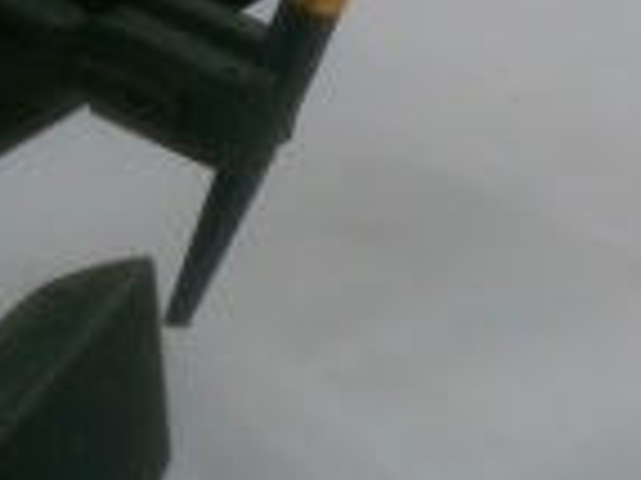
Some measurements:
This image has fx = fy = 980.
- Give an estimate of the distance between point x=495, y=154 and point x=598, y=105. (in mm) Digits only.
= 44
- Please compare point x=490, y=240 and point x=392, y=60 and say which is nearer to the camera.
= point x=490, y=240
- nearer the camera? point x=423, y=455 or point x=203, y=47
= point x=203, y=47
